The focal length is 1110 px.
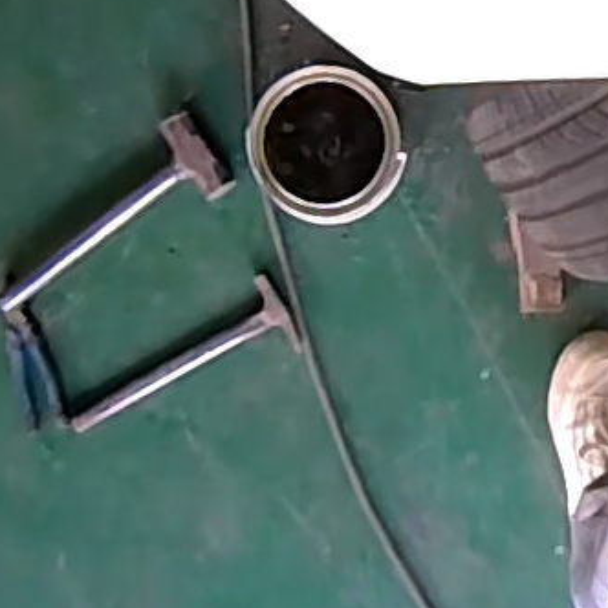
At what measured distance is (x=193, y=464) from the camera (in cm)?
138.3

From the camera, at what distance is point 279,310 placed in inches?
52.99

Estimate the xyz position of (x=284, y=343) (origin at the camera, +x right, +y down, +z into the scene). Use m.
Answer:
(-0.023, 0.047, 1.349)

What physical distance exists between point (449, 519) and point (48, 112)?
69.7cm

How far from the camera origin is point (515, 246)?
1.310 m

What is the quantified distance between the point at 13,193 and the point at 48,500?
0.381m

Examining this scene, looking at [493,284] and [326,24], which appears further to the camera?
[493,284]

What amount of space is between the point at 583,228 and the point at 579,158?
0.224 feet

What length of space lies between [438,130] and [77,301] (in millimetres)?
490

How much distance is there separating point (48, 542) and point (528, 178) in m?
0.814

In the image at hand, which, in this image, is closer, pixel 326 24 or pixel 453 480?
pixel 326 24

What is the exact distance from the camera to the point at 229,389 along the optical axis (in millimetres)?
1368

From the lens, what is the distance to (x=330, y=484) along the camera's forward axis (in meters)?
1.351

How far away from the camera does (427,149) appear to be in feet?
4.382

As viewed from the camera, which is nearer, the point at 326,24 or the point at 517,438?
the point at 326,24

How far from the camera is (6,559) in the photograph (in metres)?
1.423

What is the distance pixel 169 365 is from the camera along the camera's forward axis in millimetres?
1376

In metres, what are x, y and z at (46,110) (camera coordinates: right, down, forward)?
(-0.317, -0.238, 1.361)

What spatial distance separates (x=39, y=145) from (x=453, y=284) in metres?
0.536

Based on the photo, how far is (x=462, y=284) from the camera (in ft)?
4.391

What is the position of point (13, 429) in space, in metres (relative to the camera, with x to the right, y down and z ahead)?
(-0.369, 0.159, 1.431)
